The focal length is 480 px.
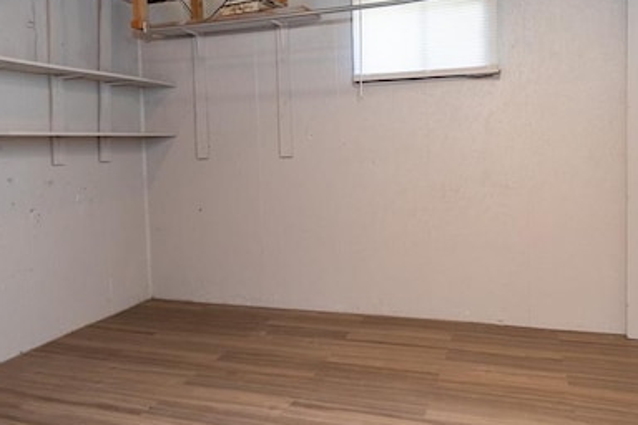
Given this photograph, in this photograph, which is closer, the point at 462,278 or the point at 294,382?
the point at 294,382

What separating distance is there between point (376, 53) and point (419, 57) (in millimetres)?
305

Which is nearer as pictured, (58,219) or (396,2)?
(396,2)

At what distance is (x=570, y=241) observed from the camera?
9.70 feet

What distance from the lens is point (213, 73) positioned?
3.73 metres

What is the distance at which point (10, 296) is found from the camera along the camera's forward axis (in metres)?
3.11

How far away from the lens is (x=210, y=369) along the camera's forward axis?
2831 mm

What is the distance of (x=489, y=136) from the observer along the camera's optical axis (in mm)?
3046

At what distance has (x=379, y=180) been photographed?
132 inches

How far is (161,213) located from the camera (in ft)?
13.3

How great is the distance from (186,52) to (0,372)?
2.46m

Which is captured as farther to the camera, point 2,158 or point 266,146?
point 266,146

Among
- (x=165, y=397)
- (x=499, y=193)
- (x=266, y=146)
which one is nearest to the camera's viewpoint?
(x=165, y=397)

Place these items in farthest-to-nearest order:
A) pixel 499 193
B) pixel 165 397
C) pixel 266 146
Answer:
pixel 266 146
pixel 499 193
pixel 165 397

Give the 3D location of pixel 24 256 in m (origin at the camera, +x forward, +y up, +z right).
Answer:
(3.17, -0.26, -1.83)

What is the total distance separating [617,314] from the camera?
2.92 meters

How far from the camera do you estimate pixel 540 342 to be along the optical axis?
289 centimetres

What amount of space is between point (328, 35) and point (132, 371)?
2.48m

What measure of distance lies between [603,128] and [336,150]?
1754 mm

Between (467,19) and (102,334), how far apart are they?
3248mm

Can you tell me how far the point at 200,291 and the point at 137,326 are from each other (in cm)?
57

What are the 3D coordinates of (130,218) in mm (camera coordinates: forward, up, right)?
(3949, -26, -1490)

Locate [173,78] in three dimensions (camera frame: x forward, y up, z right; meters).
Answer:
(3.87, 1.10, -1.16)
